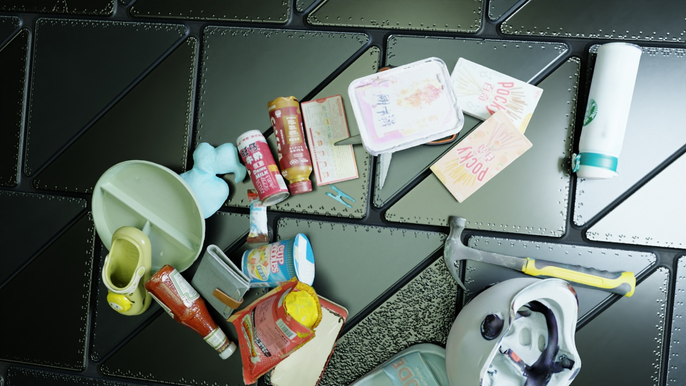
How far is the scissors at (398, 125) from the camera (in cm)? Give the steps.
Edge pixels: (349, 85), (383, 184)
Real span parallel to the image plane ≈ 18.9 cm
Apparent span = √((383 - 349)² + (184 - 85)²) = 105 px
Focal length ≈ 490 px
Distance from the camera = focal length × real span / apparent span = 490 × 18.9 / 105 = 88.2 cm
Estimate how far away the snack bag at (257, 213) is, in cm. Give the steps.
Edge pixels: (255, 189), (255, 243)
Real span parallel to the image plane ≈ 10.1 cm
Apparent span = 243 - 189 = 54 px
Distance from the camera = focal length × real span / apparent span = 490 × 10.1 / 54 = 91.6 cm
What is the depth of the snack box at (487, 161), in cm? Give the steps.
Edge pixels: (444, 185), (517, 127)
Real span parallel to the image plane ≈ 16.4 cm
Apparent span = √((517 - 444)² + (185 - 127)²) = 93 px
Distance from the camera = focal length × real span / apparent span = 490 × 16.4 / 93 = 86.4 cm
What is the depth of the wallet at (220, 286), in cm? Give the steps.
Edge pixels: (200, 261), (241, 303)
Real span parallel to the image plane ≈ 10.7 cm
Apparent span = √((241 - 200)² + (303 - 261)²) = 59 px
Distance from the camera = focal length × real span / apparent span = 490 × 10.7 / 59 = 88.9 cm
